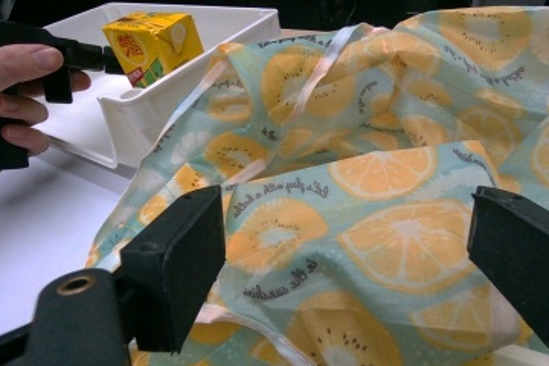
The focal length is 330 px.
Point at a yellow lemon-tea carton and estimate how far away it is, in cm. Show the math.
Location: (154, 40)
Endpoints: (117, 60), (193, 20)
Apparent span = sqrt((193 - 117)**2 + (60 - 20)**2) = 86 px
Actual span ~ 7.2 cm
Depth = focal length * actual span / apparent span = 330 * 7.2 / 86 = 27.6 cm
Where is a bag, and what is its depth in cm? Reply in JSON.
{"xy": [349, 125], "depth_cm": 23.3}
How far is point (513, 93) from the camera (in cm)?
18.6
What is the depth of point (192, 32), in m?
0.286
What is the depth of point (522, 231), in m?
0.074
